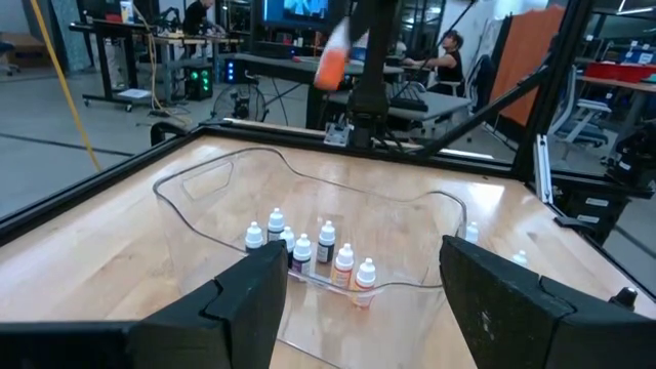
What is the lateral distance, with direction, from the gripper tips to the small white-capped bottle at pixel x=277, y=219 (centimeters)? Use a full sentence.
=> The horizontal offset in the image from the tool tip to the small white-capped bottle at pixel x=277, y=219 is 7.3 centimetres left.
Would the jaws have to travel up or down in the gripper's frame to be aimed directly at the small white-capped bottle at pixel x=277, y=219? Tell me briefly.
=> It's down.
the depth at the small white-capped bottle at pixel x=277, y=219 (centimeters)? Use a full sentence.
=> From the look of it, the small white-capped bottle at pixel x=277, y=219 is 38.6 centimetres from the camera.
